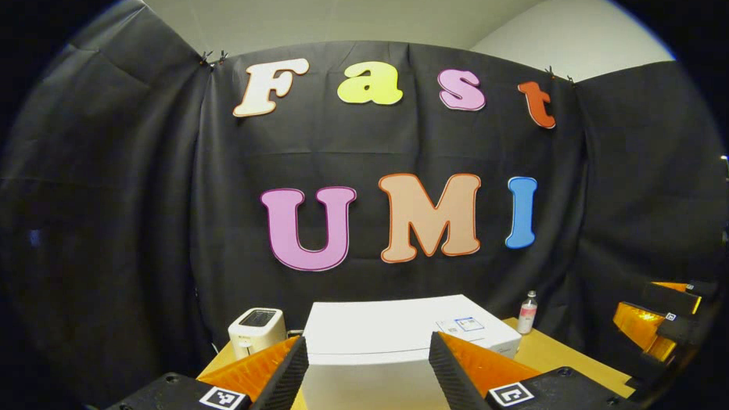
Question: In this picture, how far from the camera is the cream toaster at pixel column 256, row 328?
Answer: I'd estimate 50.8 centimetres.

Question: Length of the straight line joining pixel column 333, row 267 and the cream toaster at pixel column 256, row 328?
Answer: Somewhere around 31.9 centimetres.

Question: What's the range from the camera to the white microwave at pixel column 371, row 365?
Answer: Close to 30.1 centimetres.

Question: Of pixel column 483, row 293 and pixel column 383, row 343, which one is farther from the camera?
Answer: Pixel column 483, row 293 is the farther one.

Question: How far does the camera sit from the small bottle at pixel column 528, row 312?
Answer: Looks like 62.8 centimetres.

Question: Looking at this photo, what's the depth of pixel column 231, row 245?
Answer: About 74.0 centimetres from the camera.

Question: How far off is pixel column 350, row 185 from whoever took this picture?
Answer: Pixel column 350, row 185 sits about 77.0 centimetres away.

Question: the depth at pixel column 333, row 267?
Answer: Roughly 74.7 centimetres from the viewpoint.

